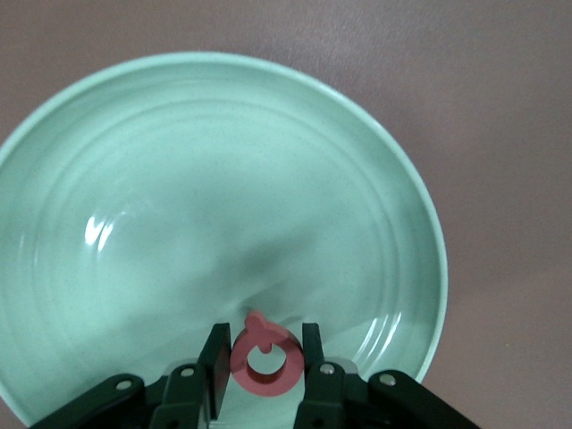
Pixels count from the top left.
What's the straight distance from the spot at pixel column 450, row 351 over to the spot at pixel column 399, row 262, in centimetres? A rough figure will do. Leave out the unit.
7
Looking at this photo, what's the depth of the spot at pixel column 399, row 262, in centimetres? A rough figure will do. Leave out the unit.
16
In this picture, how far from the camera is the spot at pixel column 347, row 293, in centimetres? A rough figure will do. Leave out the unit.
17
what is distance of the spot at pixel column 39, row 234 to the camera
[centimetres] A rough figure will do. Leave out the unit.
15
